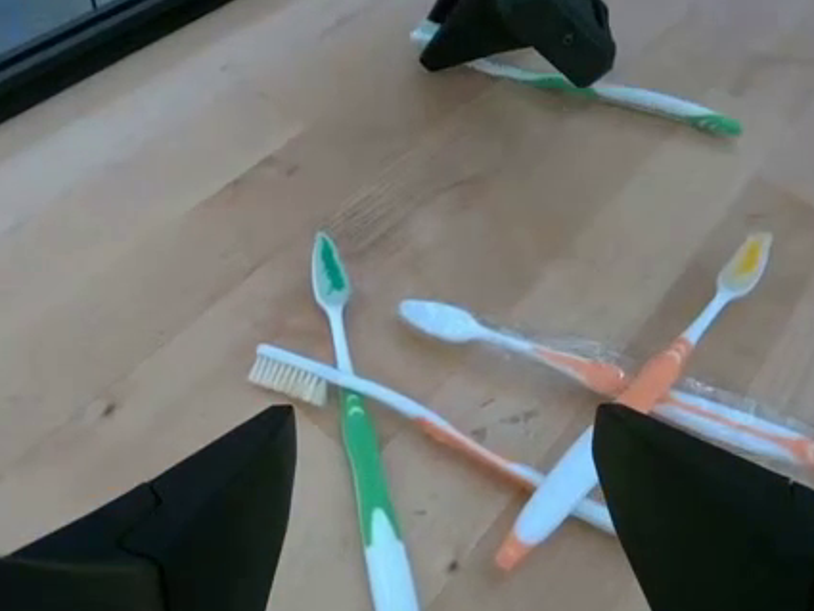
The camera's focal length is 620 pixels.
Looking at the image, the white-and-orange toothbrush at <288, 374> is positioned relative to the green-bristled toothbrush at <389, 571> in this vertical direction: up.
As seen in the photo, from the white-and-orange toothbrush at <288, 374> the gripper is off to the right.
